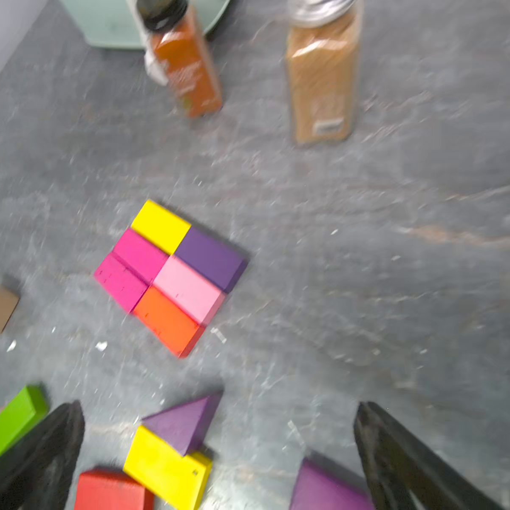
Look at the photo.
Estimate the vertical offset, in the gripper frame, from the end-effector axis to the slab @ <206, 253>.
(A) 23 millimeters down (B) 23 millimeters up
(A)
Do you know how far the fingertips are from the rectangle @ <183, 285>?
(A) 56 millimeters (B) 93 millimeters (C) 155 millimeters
(C)
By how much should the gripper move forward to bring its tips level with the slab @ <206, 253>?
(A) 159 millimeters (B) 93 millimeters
(A)
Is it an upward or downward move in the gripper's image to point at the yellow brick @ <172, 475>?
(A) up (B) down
(B)
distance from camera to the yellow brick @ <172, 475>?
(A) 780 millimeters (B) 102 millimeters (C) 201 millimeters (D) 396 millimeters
(C)
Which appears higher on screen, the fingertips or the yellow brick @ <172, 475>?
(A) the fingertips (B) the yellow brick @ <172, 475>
(A)
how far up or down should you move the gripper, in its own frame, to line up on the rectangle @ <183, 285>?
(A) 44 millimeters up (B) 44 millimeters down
(B)
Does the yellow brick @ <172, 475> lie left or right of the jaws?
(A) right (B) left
(B)
